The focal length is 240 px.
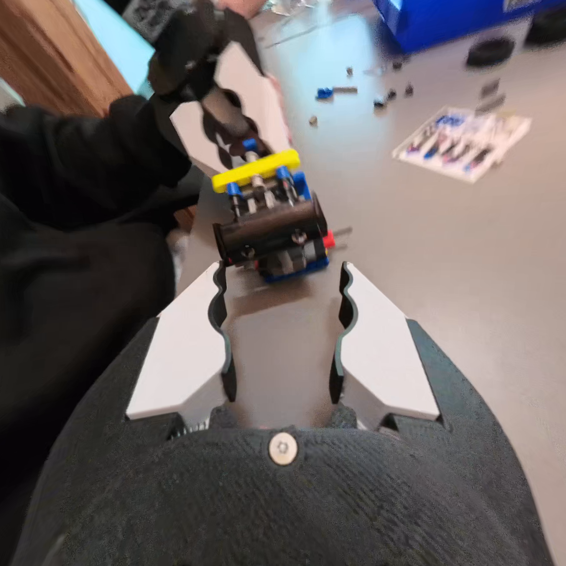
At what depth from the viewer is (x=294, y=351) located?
0.549ft

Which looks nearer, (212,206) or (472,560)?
(472,560)

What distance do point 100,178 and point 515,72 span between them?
48.4 cm

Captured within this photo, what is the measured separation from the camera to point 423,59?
0.317 m

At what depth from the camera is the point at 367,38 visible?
1.315 feet

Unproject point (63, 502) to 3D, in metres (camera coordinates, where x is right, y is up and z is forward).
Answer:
(-0.042, -0.042, 0.045)

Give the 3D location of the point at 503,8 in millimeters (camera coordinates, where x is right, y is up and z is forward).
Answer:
(275, 341, 296)

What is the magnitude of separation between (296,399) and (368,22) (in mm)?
639

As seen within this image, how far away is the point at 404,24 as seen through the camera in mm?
308

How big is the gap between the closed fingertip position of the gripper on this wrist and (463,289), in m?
0.120

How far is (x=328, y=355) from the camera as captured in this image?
159 millimetres

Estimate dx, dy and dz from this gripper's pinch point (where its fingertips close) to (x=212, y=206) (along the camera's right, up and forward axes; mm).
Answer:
(-84, 77, 129)

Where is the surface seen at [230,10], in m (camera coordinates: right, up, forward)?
(-0.036, 0.188, 0.164)

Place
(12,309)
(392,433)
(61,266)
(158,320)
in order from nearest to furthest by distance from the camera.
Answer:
1. (392,433)
2. (158,320)
3. (12,309)
4. (61,266)

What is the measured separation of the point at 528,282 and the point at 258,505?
193 millimetres

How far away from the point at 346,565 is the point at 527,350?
0.510 feet

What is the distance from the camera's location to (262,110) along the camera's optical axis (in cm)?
15.2

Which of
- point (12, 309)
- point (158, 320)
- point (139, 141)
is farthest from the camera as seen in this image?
point (139, 141)

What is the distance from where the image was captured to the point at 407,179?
219 mm

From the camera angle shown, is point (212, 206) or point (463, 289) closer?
point (463, 289)

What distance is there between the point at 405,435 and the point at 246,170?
0.479 ft

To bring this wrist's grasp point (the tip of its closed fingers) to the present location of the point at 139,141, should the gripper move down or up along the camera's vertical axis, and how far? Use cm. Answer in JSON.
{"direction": "up", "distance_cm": 14.4}

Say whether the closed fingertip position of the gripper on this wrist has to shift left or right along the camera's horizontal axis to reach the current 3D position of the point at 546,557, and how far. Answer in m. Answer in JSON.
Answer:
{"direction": "right", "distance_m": 0.044}

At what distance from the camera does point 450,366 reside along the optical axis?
0.072 m

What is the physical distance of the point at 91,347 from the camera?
19.3cm

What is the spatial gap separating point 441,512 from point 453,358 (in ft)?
0.395

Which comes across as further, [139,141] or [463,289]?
[139,141]
